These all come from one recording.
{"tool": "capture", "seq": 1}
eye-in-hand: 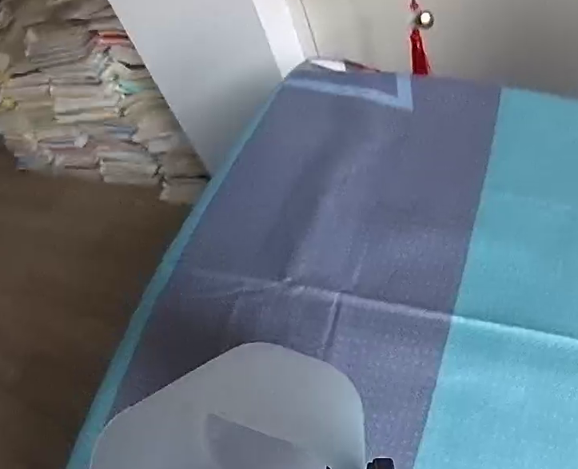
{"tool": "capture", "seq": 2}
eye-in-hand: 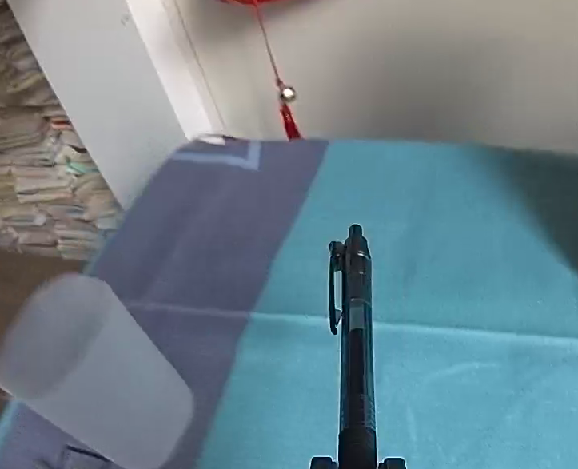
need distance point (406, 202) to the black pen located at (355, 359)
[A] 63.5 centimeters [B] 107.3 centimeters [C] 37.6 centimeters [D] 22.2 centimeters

[D]

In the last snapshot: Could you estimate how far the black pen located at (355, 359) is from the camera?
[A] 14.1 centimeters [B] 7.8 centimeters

[A]

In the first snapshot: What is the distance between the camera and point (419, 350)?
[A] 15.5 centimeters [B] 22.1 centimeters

[B]

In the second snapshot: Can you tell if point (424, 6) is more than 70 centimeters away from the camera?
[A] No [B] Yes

[A]

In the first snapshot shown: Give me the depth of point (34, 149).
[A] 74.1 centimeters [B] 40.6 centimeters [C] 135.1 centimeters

[C]

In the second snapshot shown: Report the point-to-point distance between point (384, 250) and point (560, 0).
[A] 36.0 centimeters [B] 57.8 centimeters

[A]

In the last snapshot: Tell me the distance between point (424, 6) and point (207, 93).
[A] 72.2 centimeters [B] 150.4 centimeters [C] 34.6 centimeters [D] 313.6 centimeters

[C]

